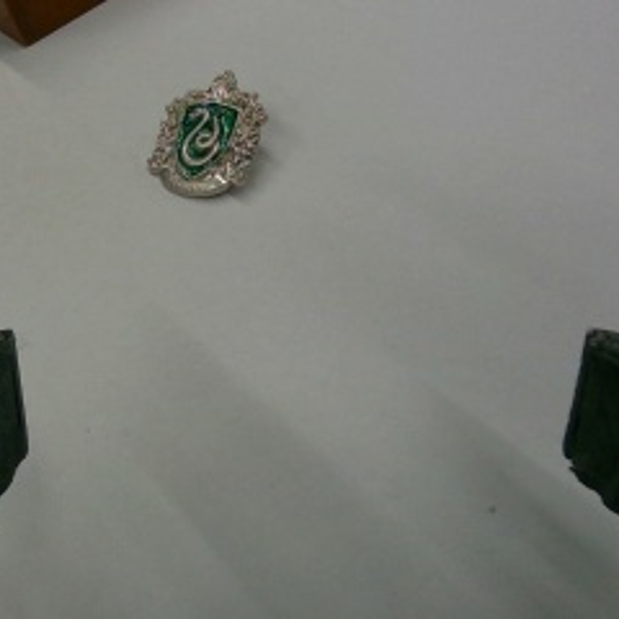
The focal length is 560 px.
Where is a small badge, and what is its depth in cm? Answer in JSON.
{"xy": [210, 132], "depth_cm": 16.2}
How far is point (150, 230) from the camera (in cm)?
15.9
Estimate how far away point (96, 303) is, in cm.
14.7
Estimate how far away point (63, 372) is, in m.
0.14
